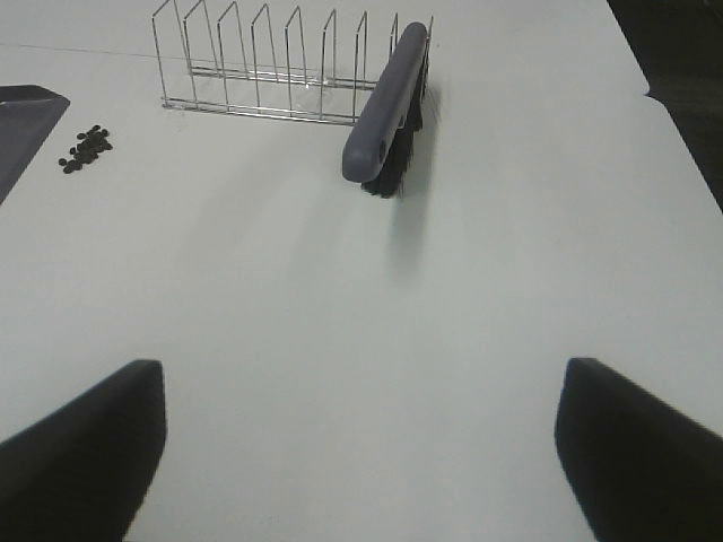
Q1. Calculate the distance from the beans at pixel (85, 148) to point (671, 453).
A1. Approximately 0.627 meters

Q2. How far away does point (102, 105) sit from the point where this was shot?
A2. Approximately 0.656 meters

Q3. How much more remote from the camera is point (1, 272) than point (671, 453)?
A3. Approximately 0.394 meters

